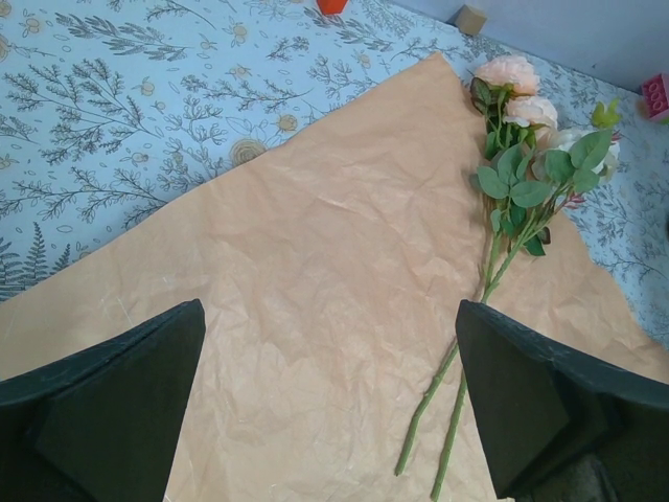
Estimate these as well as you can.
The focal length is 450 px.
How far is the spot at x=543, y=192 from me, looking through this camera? Approximately 48.2 centimeters
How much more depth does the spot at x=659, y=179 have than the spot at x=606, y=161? Approximately 12.1 centimeters
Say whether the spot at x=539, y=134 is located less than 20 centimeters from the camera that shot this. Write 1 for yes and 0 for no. 0
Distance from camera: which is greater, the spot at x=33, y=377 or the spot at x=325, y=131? The spot at x=325, y=131
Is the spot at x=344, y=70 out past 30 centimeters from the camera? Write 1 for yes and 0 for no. 1
